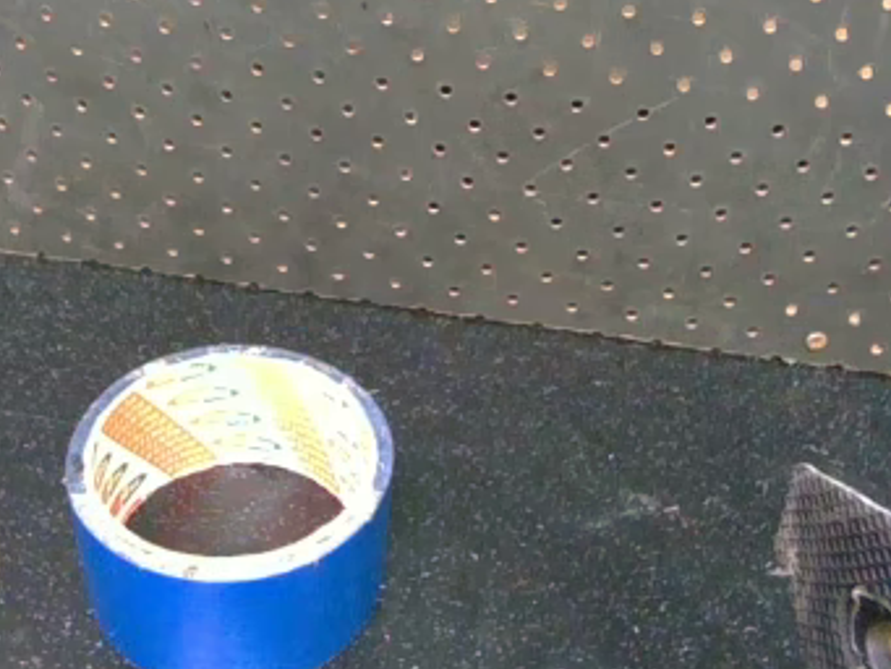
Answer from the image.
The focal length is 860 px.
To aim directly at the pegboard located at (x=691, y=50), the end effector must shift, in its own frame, down.
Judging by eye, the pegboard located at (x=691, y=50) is 31.9 centimeters from the camera.
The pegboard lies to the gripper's right.
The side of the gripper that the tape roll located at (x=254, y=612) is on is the left.
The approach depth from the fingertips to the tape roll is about 6.7 centimeters.
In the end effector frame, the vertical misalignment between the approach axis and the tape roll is 11.3 centimeters down.
